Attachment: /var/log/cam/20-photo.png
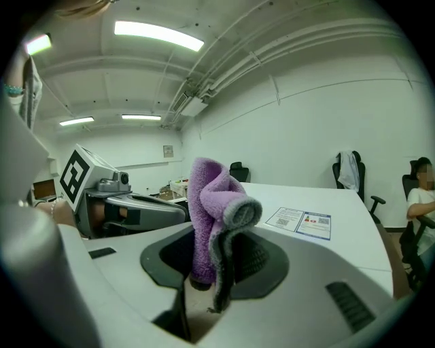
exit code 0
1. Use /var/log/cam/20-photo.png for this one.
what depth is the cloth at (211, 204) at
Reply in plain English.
Along the camera's viewing axis, the cloth at (211, 204) is 7 centimeters out.
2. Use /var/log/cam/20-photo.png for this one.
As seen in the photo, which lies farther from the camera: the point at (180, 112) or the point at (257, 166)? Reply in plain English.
Of the point at (180, 112) and the point at (257, 166), the more distant from the viewpoint is the point at (180, 112).
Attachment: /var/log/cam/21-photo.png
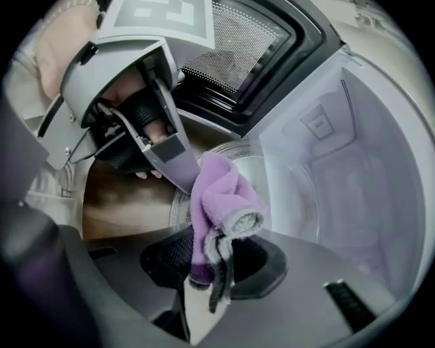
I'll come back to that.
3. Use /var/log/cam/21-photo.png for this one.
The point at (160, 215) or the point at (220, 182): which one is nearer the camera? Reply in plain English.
Between the point at (160, 215) and the point at (220, 182), the one closer to the camera is the point at (220, 182).
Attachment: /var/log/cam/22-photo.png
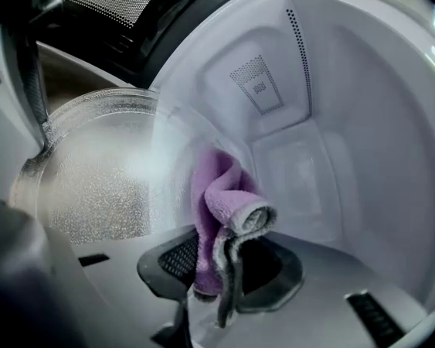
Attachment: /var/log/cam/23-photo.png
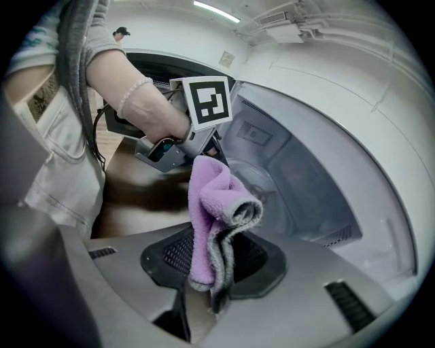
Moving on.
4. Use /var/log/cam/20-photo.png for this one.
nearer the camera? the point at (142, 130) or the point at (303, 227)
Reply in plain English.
Checking the point at (142, 130) against the point at (303, 227), the one with less depth is the point at (303, 227).
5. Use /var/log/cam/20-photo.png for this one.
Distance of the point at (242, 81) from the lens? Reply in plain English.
The point at (242, 81) sits 188 centimeters from the camera.
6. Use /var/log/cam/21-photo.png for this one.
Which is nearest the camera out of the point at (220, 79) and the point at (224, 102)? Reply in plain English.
Out of the point at (220, 79) and the point at (224, 102), closest to the camera is the point at (220, 79).
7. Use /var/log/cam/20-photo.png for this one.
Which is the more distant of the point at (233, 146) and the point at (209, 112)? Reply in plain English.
Between the point at (233, 146) and the point at (209, 112), the greater distance from the camera belongs to the point at (209, 112).
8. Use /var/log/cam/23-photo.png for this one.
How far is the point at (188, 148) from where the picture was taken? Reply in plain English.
The point at (188, 148) appears at a camera distance of 13 centimeters.
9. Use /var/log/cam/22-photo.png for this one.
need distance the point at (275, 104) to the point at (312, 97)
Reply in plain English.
As the crow flies, the point at (275, 104) to the point at (312, 97) is 8 centimeters.
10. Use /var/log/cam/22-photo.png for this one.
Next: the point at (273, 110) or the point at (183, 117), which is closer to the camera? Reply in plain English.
Of the point at (273, 110) and the point at (183, 117), the camera is closer to the point at (183, 117).
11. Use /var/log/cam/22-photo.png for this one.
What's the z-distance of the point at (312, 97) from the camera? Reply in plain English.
The point at (312, 97) lies at roughly 15 centimeters from the camera.
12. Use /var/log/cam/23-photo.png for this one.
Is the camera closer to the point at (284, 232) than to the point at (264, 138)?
yes
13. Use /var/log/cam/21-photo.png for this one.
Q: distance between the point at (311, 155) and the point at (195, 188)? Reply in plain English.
The point at (311, 155) and the point at (195, 188) sit about 36 centimeters from each other.
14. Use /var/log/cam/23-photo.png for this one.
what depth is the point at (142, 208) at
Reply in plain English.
The camera sees the point at (142, 208) at a depth of 17 centimeters.
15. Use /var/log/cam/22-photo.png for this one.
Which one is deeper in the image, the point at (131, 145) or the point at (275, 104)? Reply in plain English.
From the camera's viewpoint, the farther of the point at (275, 104) and the point at (131, 145) is the point at (275, 104).
